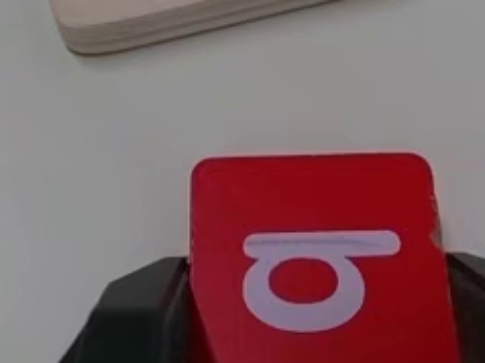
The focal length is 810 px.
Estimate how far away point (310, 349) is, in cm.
9.2
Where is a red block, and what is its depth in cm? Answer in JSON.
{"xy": [320, 284], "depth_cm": 9.5}
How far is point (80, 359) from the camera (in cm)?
7.2
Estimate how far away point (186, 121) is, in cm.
12.4
